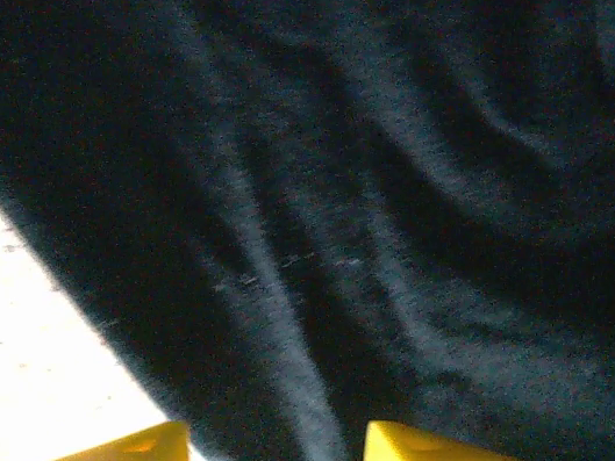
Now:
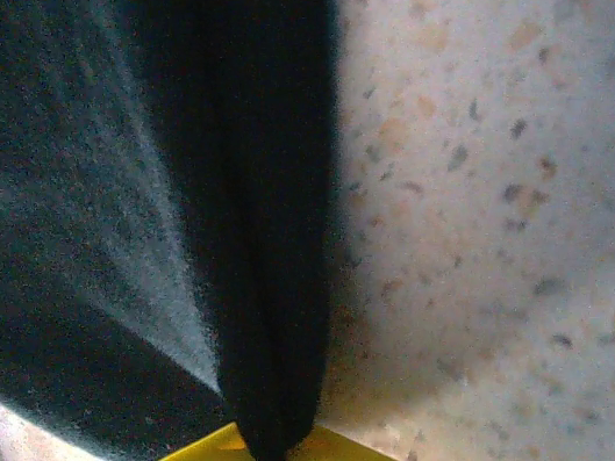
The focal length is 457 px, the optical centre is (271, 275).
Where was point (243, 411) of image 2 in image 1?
moved
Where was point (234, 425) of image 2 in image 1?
on the gripper
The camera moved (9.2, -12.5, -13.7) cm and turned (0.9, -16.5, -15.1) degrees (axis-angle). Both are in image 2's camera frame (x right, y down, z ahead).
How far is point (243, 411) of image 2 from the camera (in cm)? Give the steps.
Same point in image 1: it moved, so can't triangulate
Depth by eye ~ 9.0 cm
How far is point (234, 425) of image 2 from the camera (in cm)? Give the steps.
Same point in image 1: it moves with the camera, so can't triangulate
Depth by eye ~ 8.7 cm
